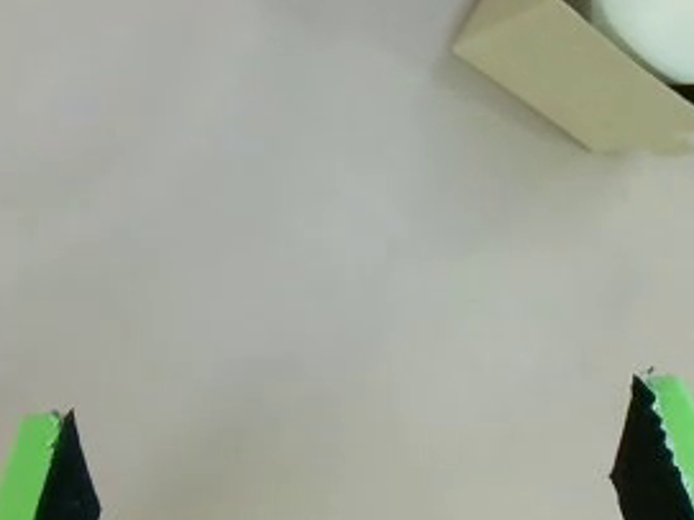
The depth of the surface at column 621, row 413 is 41.7 cm.
In camera coordinates, the surface at column 613, row 249 has a depth of 41.5 cm.
Relative to the camera, the surface at column 101, row 34 sits at a depth of 34.9 cm.
The distance between the camera and the surface at column 416, row 482 comes out to 38.8 cm.
Judging by eye, the surface at column 451, row 472 is 39.2 cm from the camera.
From the surface at column 621, row 413 to the surface at column 147, row 372 it is 21.6 cm.
Relative to the camera, the surface at column 147, row 372 sits at a depth of 35.5 cm.
